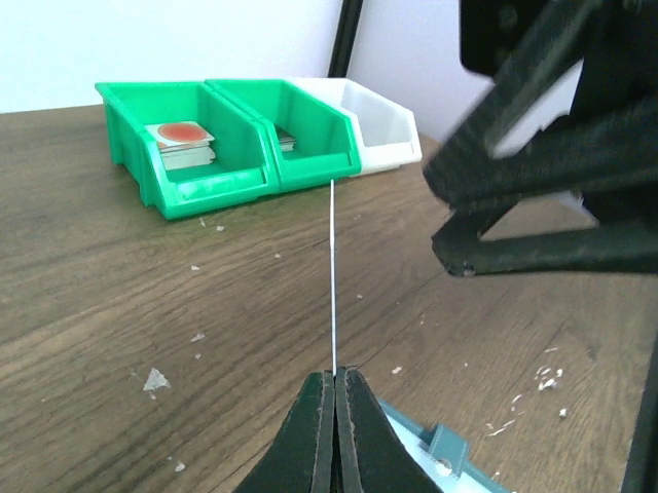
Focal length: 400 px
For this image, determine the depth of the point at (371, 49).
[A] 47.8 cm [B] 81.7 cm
[B] 81.7 cm
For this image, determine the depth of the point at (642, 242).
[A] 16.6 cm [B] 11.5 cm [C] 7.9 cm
[B] 11.5 cm
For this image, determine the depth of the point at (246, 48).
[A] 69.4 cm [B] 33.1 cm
[A] 69.4 cm
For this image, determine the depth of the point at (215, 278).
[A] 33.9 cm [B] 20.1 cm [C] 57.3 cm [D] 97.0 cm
[A] 33.9 cm
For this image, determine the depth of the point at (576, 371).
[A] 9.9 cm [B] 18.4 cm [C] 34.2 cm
[C] 34.2 cm
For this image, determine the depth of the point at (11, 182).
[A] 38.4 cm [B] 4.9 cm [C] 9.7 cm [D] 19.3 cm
[A] 38.4 cm
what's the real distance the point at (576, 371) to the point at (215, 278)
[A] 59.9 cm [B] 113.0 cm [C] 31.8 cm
[C] 31.8 cm
